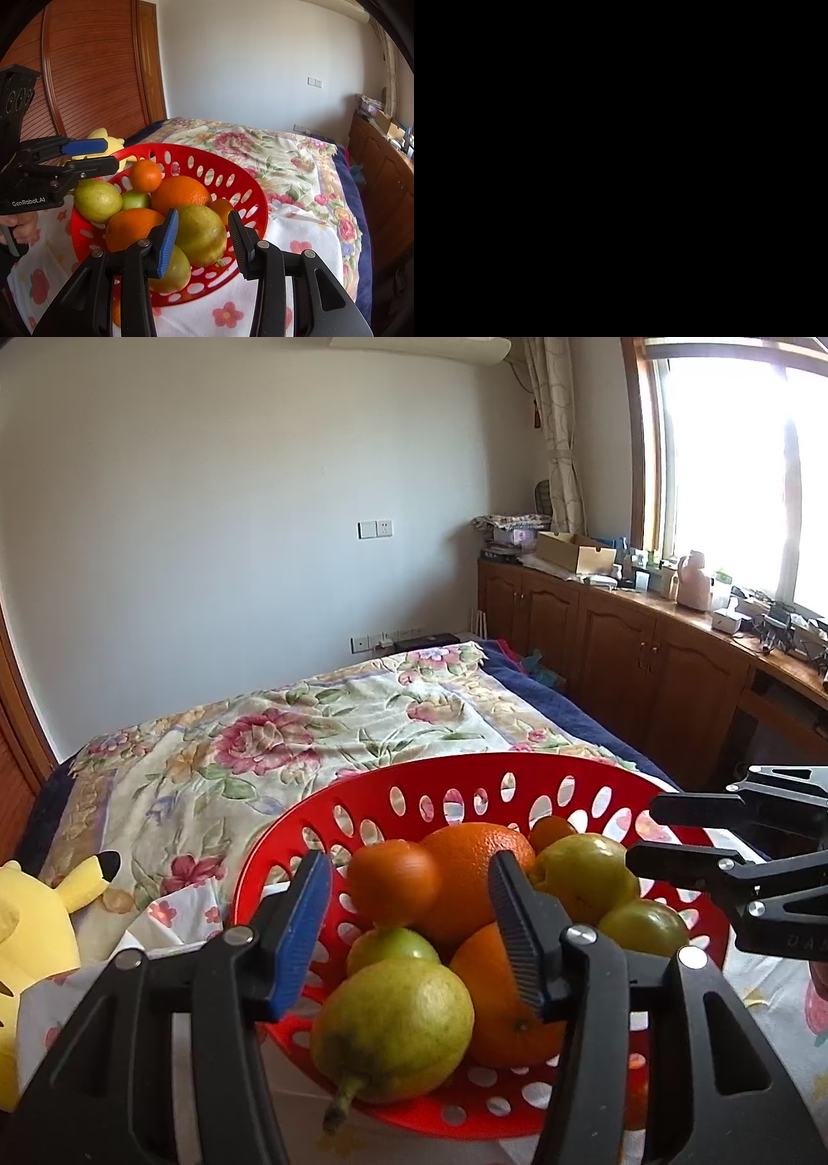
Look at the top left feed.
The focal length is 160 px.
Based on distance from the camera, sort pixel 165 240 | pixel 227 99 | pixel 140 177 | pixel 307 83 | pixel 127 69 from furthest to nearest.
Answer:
pixel 227 99 → pixel 307 83 → pixel 127 69 → pixel 140 177 → pixel 165 240

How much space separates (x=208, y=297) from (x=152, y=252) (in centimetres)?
14.0

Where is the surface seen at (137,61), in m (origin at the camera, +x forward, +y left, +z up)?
(0.890, 0.476, 0.802)

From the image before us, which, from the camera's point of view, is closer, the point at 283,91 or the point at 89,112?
the point at 89,112

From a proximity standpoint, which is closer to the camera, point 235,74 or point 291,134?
point 291,134

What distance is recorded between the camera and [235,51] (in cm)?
138.5

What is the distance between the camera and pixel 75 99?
591 mm

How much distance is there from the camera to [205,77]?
172.8 cm

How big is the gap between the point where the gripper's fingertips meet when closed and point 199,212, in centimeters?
1.8

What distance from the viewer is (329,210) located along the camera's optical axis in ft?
1.674

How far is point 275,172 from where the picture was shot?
0.744 meters

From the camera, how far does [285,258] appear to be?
6.6 cm

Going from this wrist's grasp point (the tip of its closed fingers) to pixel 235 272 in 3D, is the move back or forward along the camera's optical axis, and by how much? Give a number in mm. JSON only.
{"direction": "back", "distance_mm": 35}

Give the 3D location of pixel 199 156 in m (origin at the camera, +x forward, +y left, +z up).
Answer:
(0.254, 0.004, 0.022)

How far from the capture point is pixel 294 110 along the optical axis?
1.520 meters

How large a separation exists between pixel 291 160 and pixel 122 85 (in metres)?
1.176

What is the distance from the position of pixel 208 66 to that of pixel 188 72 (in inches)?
11.36

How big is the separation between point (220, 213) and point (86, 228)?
0.562 ft

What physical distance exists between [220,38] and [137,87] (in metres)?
1.168

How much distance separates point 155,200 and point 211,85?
75.55 inches

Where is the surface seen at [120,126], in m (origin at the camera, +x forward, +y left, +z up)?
(0.959, 0.564, 0.311)

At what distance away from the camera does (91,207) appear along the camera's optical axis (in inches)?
5.66

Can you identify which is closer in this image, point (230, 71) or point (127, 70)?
point (127, 70)

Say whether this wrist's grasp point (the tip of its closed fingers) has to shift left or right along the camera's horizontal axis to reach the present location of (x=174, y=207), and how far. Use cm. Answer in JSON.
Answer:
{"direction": "left", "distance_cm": 3.5}

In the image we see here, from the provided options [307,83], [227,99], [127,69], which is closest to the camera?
[127,69]

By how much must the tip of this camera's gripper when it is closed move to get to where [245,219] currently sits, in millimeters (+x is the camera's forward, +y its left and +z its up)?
(41, -47, -18)

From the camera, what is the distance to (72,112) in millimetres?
600
